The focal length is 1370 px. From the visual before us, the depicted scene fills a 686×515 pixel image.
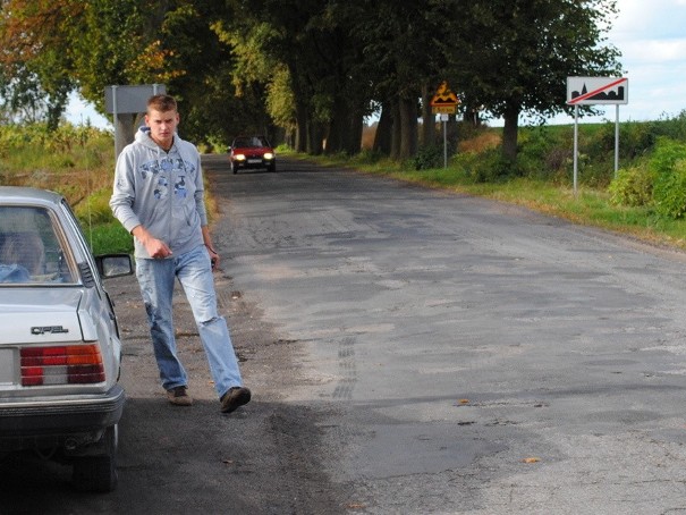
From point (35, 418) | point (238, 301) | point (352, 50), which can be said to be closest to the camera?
point (35, 418)

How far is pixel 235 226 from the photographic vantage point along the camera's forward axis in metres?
24.9

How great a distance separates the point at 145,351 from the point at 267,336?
1.22 metres

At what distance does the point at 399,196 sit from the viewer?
108 ft

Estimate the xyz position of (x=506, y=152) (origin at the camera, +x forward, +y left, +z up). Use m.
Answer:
(40.40, -4.80, 3.08)

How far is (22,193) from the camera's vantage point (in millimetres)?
7342

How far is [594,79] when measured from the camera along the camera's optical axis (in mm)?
27918

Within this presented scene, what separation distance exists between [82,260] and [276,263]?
1127cm

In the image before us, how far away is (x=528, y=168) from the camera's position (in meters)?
37.7

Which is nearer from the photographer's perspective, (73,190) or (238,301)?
(238,301)

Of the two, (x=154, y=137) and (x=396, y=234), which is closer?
(x=154, y=137)

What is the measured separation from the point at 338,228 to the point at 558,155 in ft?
51.9

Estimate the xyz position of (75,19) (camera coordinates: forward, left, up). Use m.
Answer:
(36.62, 7.15, 6.34)

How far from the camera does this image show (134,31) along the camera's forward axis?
3538 centimetres

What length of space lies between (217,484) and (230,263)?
11890 millimetres

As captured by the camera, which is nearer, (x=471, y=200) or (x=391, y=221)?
(x=391, y=221)

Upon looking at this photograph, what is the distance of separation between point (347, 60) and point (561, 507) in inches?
2080

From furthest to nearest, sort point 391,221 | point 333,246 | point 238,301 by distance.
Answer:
point 391,221 → point 333,246 → point 238,301

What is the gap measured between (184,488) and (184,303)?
8.19 meters

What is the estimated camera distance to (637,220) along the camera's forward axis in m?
23.7

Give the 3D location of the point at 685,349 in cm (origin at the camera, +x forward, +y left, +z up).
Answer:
(1051, -262, -71)

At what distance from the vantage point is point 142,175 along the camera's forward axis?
336 inches

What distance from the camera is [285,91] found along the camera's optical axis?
7748 cm
